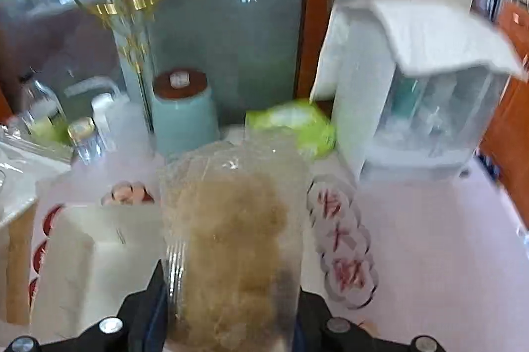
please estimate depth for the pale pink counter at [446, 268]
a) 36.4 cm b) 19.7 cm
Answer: a) 36.4 cm
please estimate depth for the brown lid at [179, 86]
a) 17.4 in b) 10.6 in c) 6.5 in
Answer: a) 17.4 in
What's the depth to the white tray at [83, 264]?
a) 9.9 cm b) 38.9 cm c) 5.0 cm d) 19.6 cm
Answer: b) 38.9 cm
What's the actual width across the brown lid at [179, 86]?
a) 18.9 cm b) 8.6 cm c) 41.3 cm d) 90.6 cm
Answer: b) 8.6 cm
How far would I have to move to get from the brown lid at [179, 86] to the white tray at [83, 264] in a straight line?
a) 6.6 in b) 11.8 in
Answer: b) 11.8 in
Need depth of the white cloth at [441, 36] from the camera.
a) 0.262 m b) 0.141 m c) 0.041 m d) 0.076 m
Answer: a) 0.262 m
